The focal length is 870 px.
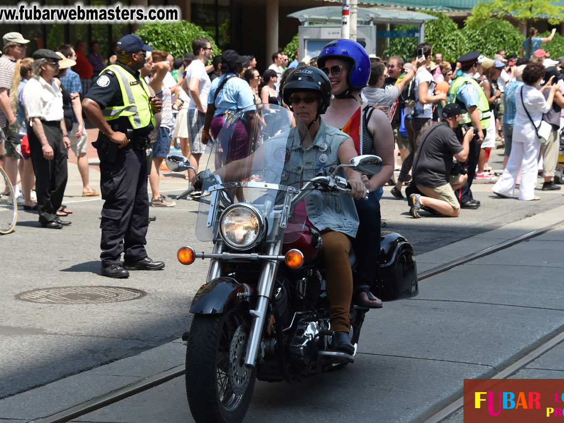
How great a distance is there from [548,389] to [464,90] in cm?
822

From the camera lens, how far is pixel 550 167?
13.5 meters

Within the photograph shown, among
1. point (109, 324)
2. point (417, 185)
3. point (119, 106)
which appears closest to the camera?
point (109, 324)

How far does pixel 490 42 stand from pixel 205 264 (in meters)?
23.6

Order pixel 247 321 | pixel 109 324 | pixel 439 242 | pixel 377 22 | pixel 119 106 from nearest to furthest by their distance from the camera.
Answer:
pixel 247 321 < pixel 109 324 < pixel 119 106 < pixel 439 242 < pixel 377 22

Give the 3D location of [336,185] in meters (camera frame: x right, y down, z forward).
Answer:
(0.26, -0.13, 4.18)

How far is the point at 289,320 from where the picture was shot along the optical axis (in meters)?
4.38

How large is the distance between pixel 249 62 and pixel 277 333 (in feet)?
26.5

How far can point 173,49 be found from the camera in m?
21.3

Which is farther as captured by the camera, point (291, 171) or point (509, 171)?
point (509, 171)

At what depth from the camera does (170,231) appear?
9923 mm

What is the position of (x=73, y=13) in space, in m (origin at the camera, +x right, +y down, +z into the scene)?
(-6.52, -6.18, 27.32)

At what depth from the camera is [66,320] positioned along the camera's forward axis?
20.2 feet

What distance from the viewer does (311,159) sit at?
4.63 m

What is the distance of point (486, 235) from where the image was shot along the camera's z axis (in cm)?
971

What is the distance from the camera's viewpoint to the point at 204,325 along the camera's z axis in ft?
12.6

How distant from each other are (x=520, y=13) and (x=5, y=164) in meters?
31.1

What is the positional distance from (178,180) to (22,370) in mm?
10009

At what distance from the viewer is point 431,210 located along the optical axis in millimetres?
11058

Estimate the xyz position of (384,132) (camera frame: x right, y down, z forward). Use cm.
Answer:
(63, -48, 536)

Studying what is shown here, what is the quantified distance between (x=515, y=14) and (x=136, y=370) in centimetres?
3682

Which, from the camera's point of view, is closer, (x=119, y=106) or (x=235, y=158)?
(x=235, y=158)
